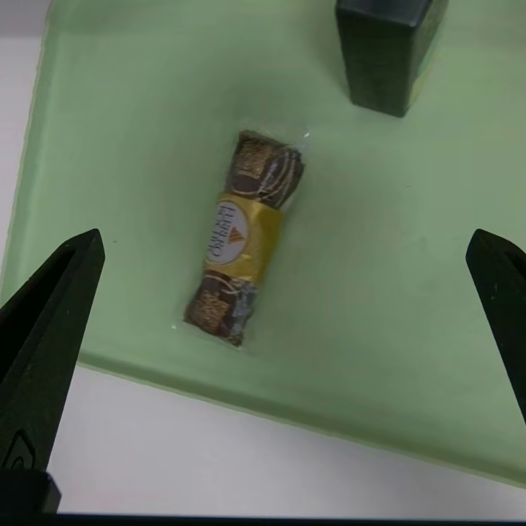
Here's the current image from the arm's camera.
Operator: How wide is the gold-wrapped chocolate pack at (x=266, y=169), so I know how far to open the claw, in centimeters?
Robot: 3.7 centimeters
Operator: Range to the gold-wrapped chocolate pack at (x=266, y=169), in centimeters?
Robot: 26.1 centimeters
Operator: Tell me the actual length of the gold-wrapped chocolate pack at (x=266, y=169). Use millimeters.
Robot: 113 millimeters
